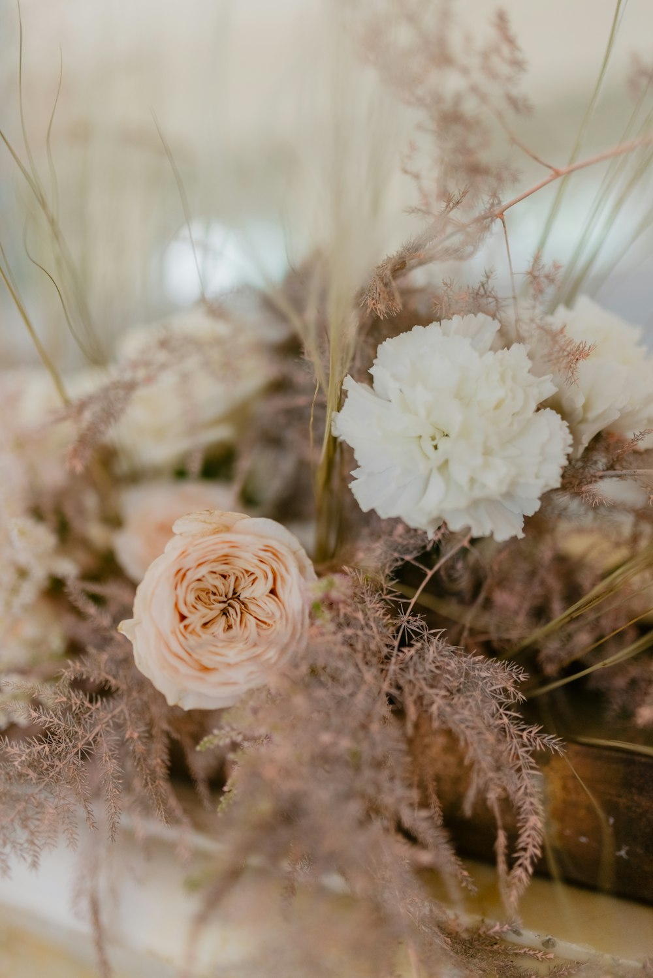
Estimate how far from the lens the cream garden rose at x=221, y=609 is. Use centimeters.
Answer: 23.2 cm
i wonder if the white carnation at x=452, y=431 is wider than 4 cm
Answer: Yes
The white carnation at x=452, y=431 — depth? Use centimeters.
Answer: 20.6 cm
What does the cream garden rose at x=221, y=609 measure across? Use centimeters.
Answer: 6.6 cm
